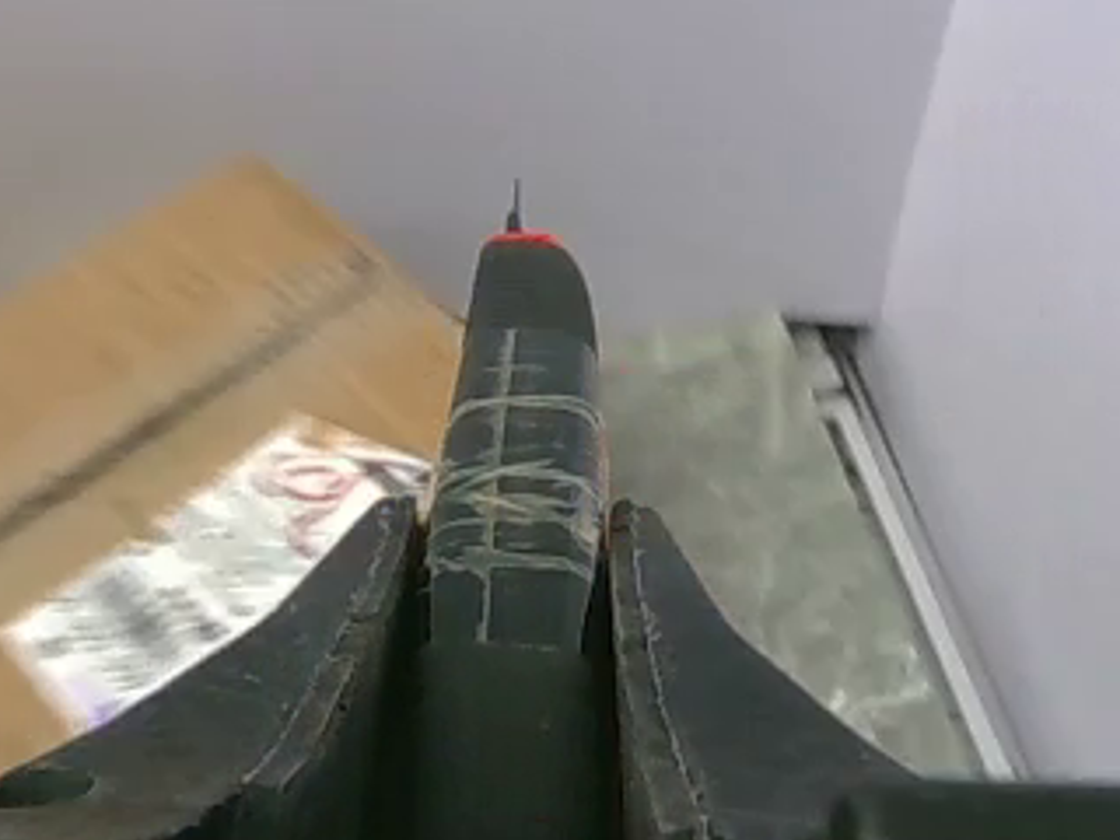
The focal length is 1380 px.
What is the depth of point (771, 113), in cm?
61.0
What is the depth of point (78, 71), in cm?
54.3
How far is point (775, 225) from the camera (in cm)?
66.9
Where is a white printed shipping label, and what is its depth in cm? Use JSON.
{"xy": [166, 600], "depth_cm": 40.7}
